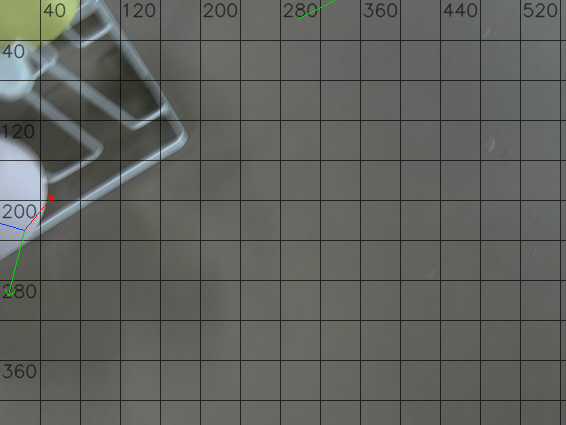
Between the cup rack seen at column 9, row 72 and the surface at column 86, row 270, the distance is eighteen centimetres.
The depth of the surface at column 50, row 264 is thirty-nine centimetres.
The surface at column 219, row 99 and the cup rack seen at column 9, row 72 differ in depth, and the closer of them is the cup rack seen at column 9, row 72.
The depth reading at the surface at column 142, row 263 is thirty-nine centimetres.
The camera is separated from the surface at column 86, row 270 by thirty-nine centimetres.
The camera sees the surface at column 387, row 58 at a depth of forty-one centimetres.
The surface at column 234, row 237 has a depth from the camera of thirty-nine centimetres.
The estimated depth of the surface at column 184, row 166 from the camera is forty centimetres.
